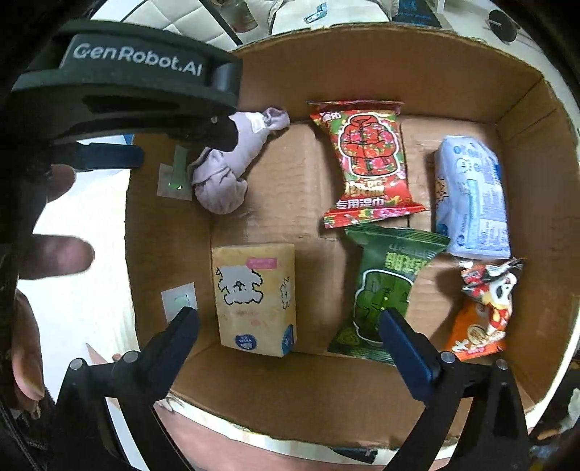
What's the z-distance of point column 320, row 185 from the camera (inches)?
Looks like 7.5 in.
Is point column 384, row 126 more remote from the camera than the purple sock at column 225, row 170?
No
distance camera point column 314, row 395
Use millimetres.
The camera is 138 mm from point column 314, row 395.
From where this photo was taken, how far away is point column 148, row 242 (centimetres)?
15.2 cm or so.
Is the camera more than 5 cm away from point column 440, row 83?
Yes
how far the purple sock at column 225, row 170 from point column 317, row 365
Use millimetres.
Close to 184 mm.
